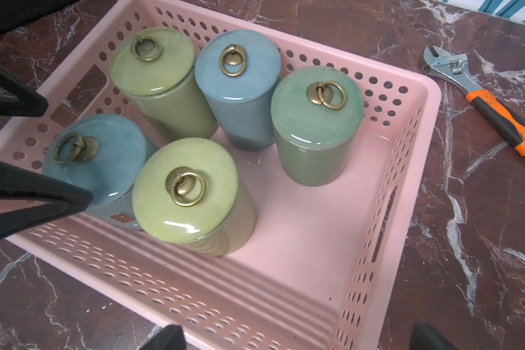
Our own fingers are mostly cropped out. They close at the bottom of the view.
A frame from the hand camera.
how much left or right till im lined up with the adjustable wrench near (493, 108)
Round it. right by 23 cm
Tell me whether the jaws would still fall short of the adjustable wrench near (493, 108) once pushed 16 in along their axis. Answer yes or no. no
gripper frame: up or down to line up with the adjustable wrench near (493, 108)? up
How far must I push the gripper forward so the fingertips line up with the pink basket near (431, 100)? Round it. 16 cm
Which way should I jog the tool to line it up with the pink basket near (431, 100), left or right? right
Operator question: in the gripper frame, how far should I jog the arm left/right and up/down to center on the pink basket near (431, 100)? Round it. right by 12 cm and up by 7 cm
